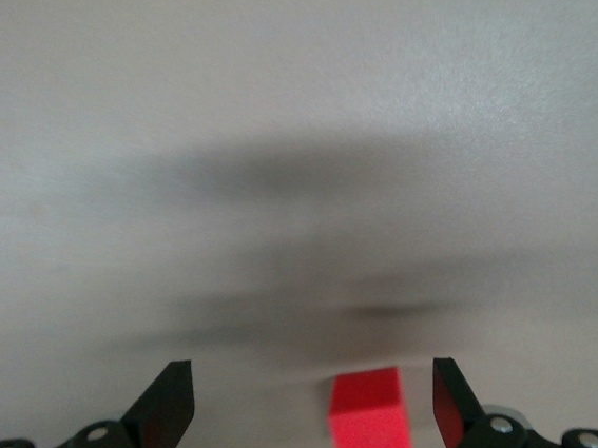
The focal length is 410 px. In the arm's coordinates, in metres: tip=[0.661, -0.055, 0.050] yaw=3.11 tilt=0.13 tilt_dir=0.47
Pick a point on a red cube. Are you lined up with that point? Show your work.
Red cube: at (366, 416)
Where the gripper would land: (329, 314)
Offset right in the picture ≈ 0.020 m
Offset up in the picture ≈ -0.039 m
Picture right, in the arm's axes = (cos(yaw), sin(yaw)) = (cos(3.11), sin(3.11)) = (-1.000, 0.032)
Picture up, in the arm's axes = (-sin(yaw), cos(yaw)) = (-0.032, -1.000)
Move = offset right × picture right + offset up × picture up = 0.020 × (-1.000, 0.032) + (-0.039) × (-0.032, -1.000) = (-0.019, 0.040) m
Target = tip + move = (0.661, -0.055) + (-0.019, 0.040) = (0.642, -0.015) m
Distance to move = √((-0.019)² + 0.040²) = 0.044 m
Lined up (within 0.02 m)? 0.044 ≥ 0.02, so no
